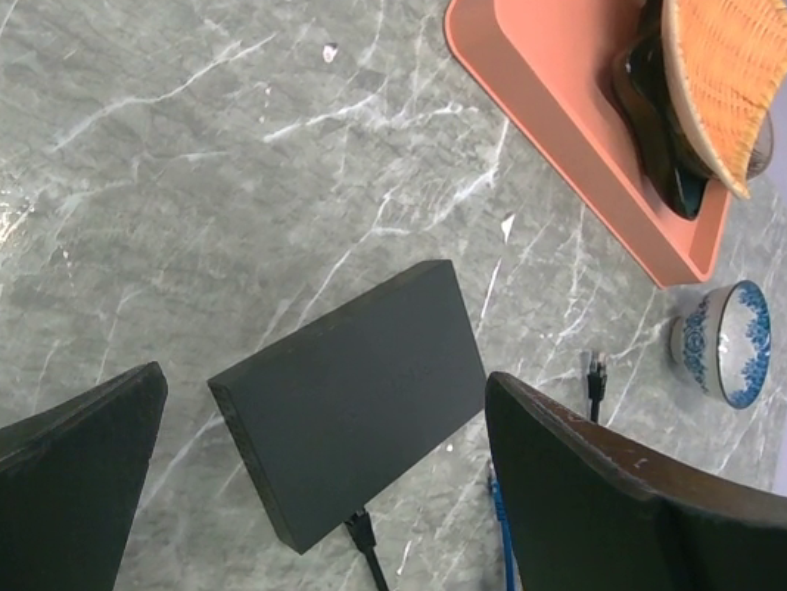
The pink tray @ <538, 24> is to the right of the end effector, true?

Yes

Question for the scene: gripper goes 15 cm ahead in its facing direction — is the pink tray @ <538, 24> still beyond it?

Yes

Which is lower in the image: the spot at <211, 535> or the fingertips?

The spot at <211, 535>

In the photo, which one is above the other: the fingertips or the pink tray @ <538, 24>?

The pink tray @ <538, 24>

